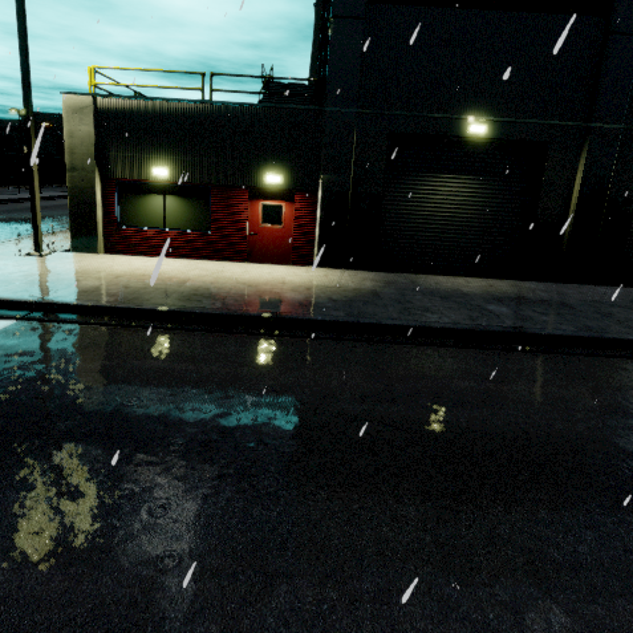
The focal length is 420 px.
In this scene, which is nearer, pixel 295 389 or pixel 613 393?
pixel 295 389

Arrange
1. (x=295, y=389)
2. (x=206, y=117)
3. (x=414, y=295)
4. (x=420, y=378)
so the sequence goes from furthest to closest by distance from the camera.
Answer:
1. (x=206, y=117)
2. (x=414, y=295)
3. (x=420, y=378)
4. (x=295, y=389)

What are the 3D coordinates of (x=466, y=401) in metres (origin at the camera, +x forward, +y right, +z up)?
(6.57, 2.21, -1.22)

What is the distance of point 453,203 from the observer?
45.2 ft

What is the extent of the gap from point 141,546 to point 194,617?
0.81 m

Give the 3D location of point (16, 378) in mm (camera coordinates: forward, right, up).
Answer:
(6095, -4353, -881)

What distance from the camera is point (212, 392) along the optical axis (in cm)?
621

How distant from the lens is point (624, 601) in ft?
12.1

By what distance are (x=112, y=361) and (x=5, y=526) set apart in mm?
3346

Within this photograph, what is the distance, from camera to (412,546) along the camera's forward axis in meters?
3.99

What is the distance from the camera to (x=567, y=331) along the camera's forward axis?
9230 millimetres

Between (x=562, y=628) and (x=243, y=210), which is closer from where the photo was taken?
(x=562, y=628)

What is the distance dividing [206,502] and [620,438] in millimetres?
5325

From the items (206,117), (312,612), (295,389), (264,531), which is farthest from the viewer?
(206,117)

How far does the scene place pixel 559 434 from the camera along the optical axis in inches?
233

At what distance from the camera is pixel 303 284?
11517mm

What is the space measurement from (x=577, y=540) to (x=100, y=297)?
8.97 meters

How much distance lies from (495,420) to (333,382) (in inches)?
91.3

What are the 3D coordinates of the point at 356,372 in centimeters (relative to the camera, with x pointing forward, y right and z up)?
(721, 65, -89)

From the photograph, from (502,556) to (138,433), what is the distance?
156 inches

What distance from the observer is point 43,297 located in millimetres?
8737

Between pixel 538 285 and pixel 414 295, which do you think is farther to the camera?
pixel 538 285

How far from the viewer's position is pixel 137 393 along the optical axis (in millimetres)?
5997
